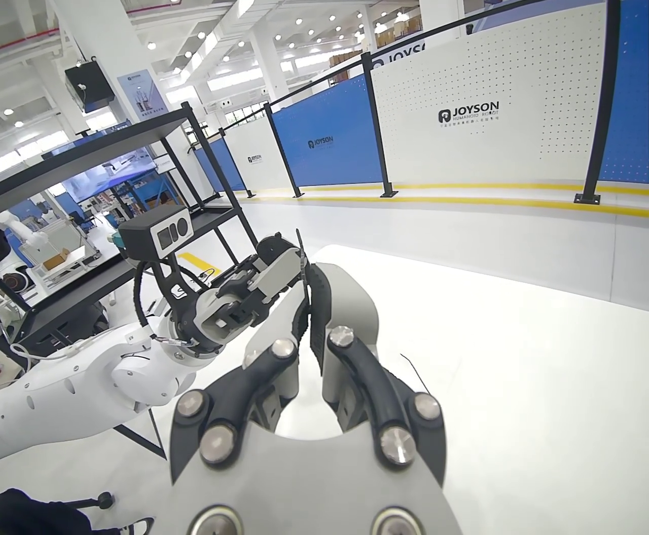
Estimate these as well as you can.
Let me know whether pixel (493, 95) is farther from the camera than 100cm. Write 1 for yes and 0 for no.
1
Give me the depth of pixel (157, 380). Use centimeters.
25.3cm, roughly.
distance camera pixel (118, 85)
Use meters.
Estimated at 2.945m.
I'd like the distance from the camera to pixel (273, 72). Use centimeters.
About 422.6cm.
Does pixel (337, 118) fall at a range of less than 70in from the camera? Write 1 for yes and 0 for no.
0
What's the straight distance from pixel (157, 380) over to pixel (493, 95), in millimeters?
Best guess: 2376mm.
